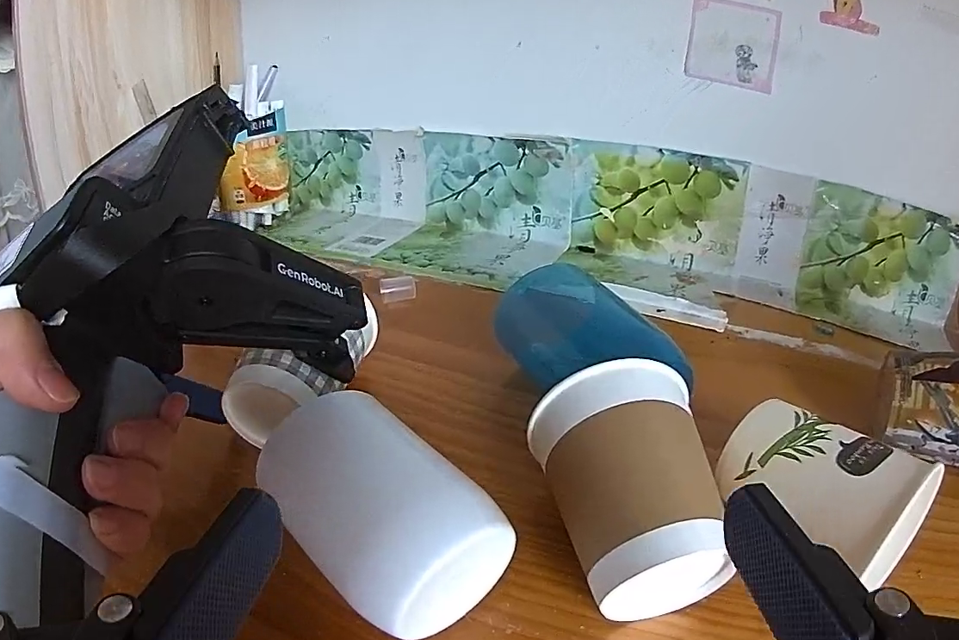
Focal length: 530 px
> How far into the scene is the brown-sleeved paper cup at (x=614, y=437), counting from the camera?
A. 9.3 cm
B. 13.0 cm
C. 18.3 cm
C.
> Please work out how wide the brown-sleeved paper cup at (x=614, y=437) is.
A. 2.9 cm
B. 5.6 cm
B.
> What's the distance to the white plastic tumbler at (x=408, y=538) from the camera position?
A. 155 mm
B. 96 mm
A.
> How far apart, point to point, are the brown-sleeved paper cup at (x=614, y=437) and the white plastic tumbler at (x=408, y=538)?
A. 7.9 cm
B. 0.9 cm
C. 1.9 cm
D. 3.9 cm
A.
